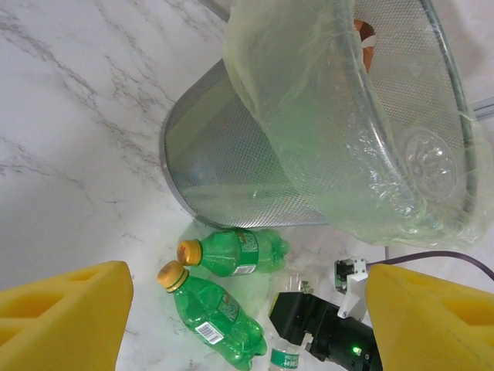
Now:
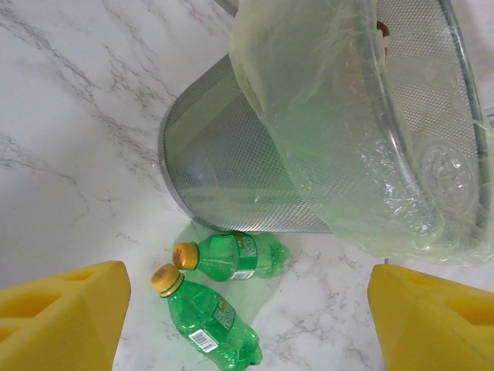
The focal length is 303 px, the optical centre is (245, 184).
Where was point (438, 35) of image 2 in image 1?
[422, 32]
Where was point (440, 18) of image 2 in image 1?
[422, 17]
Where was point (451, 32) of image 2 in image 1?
[434, 29]
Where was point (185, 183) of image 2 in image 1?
[187, 183]
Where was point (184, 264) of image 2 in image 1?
[188, 260]
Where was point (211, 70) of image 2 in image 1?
[207, 74]
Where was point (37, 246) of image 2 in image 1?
[49, 247]
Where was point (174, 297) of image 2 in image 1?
[180, 292]
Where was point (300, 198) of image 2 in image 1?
[295, 190]
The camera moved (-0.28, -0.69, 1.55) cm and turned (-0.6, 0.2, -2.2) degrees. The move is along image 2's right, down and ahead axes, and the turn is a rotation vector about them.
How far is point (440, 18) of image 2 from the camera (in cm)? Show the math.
Same point in image 1: (422, 17)
Lens distortion: small
Without the rotation = (422, 17) rotated by (0.6, -0.2, 2.2) degrees = (428, 20)
Parallax in x = 428 − 440 = -12 px
Pixels from centre = 428 − 245 = 183 px
Depth = (focal length × move right − pixels from centre × move ahead) ÷ parallax = (303 × (-0.28) − 183 × 1.55) ÷ (-12) = (-84.84 − 283.65) ÷ (-12) = -368.49 ÷ (-12) = 30.7 cm
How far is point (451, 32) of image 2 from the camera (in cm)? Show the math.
Same point in image 1: (434, 29)
Lens distortion: small
Without the rotation = (434, 29) rotated by (0.6, -0.2, 2.2) degrees = (439, 33)
Parallax in x = 439 − 451 = -12 px
Pixels from centre = 439 − 245 = 194 px
Depth = (focal length × move right − pixels from centre × move ahead) ÷ parallax = (303 × (-0.28) − 194 × 1.55) ÷ (-12) = (-84.84 − 300.7) ÷ (-12) = -385.54 ÷ (-12) = 32.1 cm
